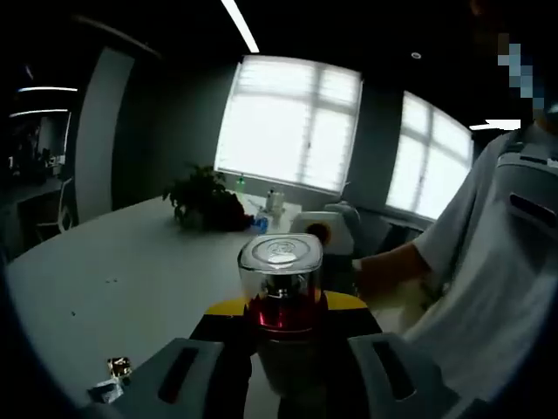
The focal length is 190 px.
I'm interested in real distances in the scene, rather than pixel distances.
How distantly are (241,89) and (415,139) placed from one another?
103.57 inches

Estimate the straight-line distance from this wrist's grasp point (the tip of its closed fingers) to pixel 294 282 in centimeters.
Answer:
5.7

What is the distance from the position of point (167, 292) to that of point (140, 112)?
3.31 m

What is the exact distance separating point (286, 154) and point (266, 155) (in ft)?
0.88

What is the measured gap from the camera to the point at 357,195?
7.747 ft

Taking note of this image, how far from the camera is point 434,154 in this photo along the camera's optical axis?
209.6 cm

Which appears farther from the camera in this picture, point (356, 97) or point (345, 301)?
point (356, 97)

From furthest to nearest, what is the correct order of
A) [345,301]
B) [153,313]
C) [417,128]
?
[417,128] > [153,313] > [345,301]

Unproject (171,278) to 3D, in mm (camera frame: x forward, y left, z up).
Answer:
(531, 390, -243)

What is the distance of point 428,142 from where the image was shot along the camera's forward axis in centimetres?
206.8

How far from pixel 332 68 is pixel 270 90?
3.094 feet

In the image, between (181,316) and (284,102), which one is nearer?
(181,316)

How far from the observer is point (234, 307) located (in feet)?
0.30

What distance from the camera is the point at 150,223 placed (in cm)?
85.7

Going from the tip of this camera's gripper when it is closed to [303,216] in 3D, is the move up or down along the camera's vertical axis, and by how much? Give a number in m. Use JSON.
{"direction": "up", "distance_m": 0.042}

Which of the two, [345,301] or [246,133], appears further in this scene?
[246,133]

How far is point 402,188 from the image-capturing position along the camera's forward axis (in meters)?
2.31

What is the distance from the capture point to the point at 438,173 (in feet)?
7.10

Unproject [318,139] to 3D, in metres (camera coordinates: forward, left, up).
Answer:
(2.273, -0.474, 0.919)

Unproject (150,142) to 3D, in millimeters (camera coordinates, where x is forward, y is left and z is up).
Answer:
(2290, 2141, 1079)

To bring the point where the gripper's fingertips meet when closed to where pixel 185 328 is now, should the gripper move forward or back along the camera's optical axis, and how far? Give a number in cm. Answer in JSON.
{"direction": "forward", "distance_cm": 24.1}

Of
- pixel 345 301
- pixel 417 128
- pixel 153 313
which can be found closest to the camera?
pixel 345 301

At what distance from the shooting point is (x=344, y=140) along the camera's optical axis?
2.24m

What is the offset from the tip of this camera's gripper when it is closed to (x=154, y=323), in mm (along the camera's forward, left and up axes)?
(212, 341, -256)

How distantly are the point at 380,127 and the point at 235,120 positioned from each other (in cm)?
200.1

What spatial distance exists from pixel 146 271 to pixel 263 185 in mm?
2052

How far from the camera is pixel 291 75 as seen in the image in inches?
80.53
